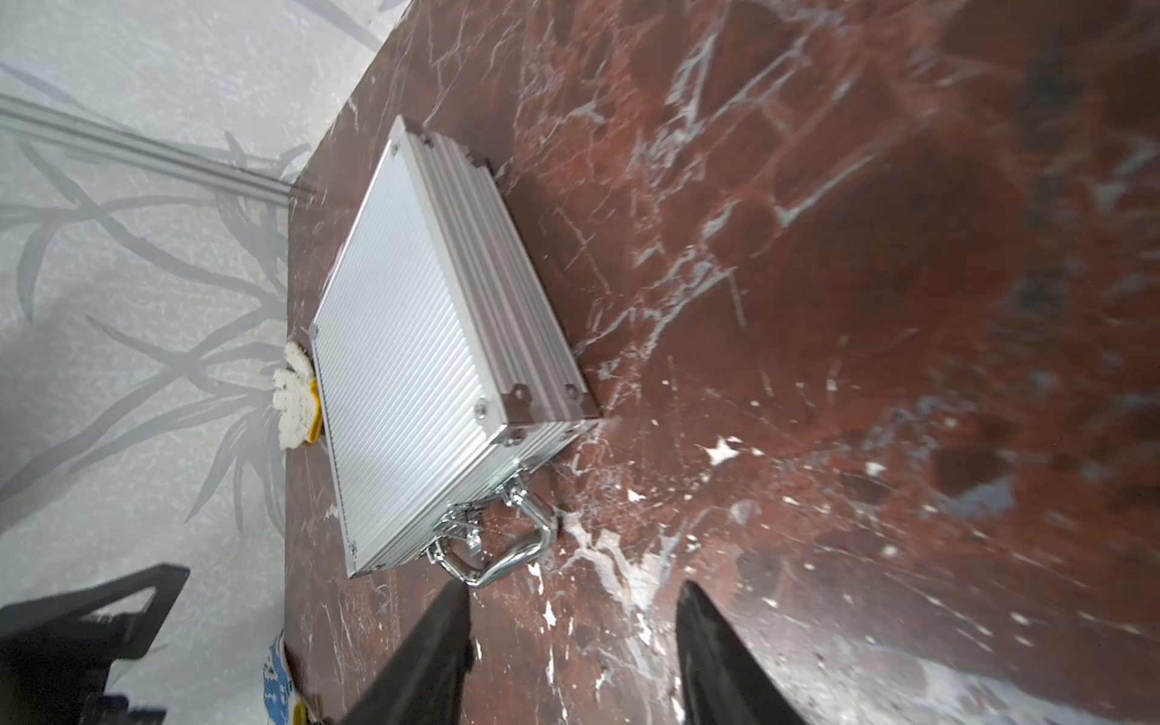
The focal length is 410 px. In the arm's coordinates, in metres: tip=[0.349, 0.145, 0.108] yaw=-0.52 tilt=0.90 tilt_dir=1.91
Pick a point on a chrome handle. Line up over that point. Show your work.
Chrome handle: pixel (529, 504)
Going straight down, the gripper lands at: (738, 513)
Error right in the picture ≈ -0.108 m
Error up in the picture ≈ -0.012 m (measured parallel to the ground, though from here the point appears above the landing spot)
Picture right, in the arm's axes = (cos(yaw), sin(yaw)) = (cos(-0.52), sin(-0.52)) = (0.868, -0.497)
Picture up, in the arm's axes = (-sin(yaw), cos(yaw)) = (0.497, 0.868)
Move = error right * picture right + error up * picture up = -0.108 * (0.868, -0.497) + (-0.012) * (0.497, 0.868) = (-0.100, 0.043) m
New position = tip + move = (0.349, 0.145) + (-0.100, 0.043) = (0.249, 0.188) m
Length of the move = sqrt((-0.100)^2 + 0.043^2) = 0.109 m
Already lined up (within 0.02 m)? 0.109 >= 0.02, so no
